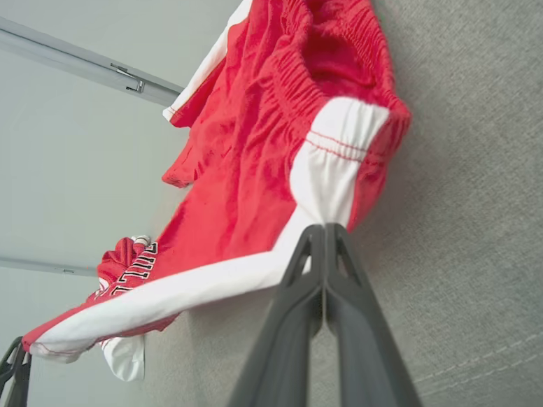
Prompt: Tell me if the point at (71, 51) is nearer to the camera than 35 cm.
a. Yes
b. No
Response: b

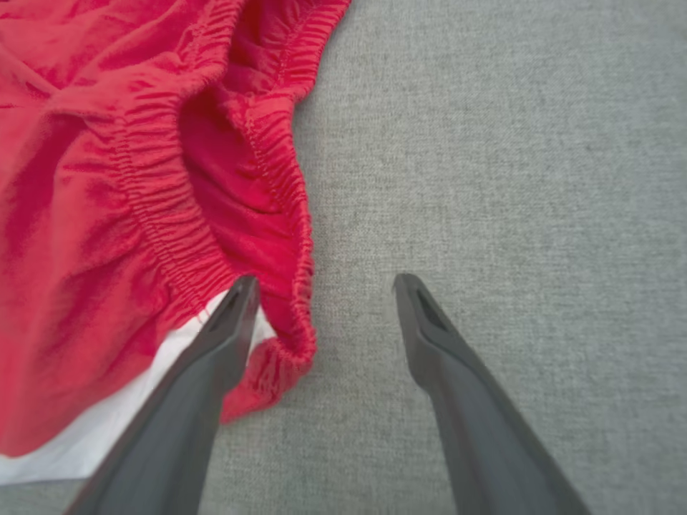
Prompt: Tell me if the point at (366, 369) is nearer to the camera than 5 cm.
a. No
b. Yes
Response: a

